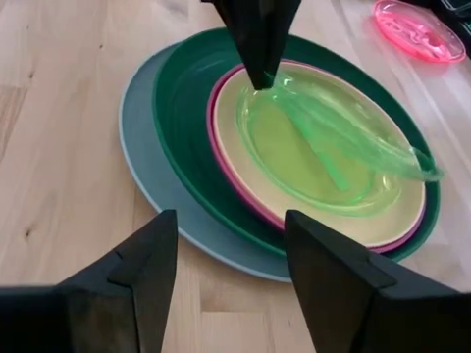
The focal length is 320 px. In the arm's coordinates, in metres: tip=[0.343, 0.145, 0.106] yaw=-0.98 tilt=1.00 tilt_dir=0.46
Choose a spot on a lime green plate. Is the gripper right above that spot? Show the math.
Lime green plate: at (299, 161)
Going straight down, the gripper lands at: (181, 310)
Gap right in the picture ~ 0.090 m
Gap up in the picture ~ 0.114 m
Picture right, in the arm's axes = (cos(yaw), sin(yaw)) = (cos(-0.98), sin(-0.98)) = (0.557, -0.830)
Picture up, in the arm's axes = (-sin(yaw), cos(yaw)) = (0.830, 0.557)
Move = gap right * picture right + gap up * picture up = 0.090 * (0.557, -0.830) + 0.114 * (0.830, 0.557) = (0.145, -0.011) m
Goal = tip + move = (0.343, 0.145) + (0.145, -0.011) = (0.488, 0.134) m
Distance to move = sqrt(0.145**2 + (-0.011)**2) = 0.145 m
Lined up (within 0.02 m)? 0.145 >= 0.02, so no
